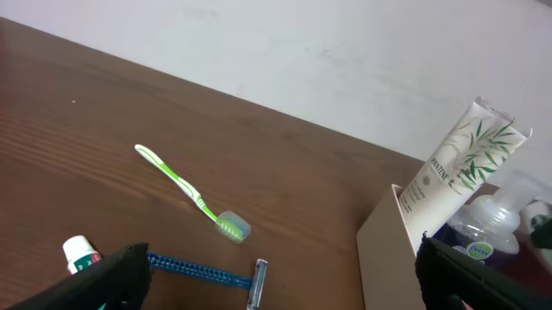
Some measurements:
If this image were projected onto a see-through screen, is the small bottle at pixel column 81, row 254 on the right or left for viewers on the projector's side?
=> left
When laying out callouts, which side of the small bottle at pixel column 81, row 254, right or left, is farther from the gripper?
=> left
